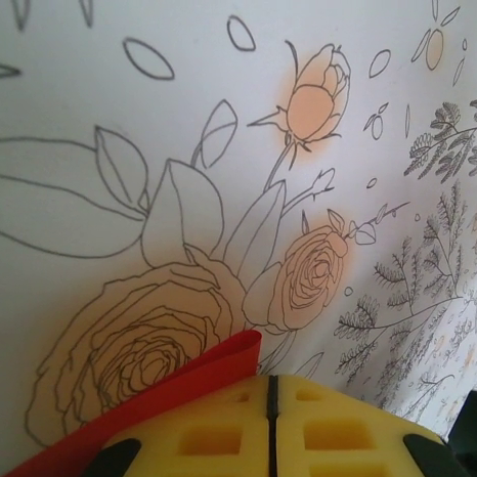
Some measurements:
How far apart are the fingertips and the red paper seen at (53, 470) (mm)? 48
